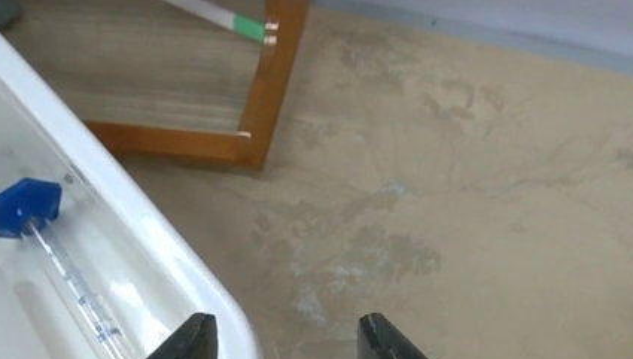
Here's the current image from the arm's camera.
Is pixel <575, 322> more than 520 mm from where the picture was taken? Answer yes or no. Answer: no
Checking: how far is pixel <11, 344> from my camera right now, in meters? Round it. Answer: ~0.38 m
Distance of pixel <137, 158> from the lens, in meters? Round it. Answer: ~0.48 m
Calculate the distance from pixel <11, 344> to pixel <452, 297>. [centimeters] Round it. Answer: ~28 cm
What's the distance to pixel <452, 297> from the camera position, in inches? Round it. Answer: ~16 in
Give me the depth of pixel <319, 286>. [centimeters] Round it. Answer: ~41 cm
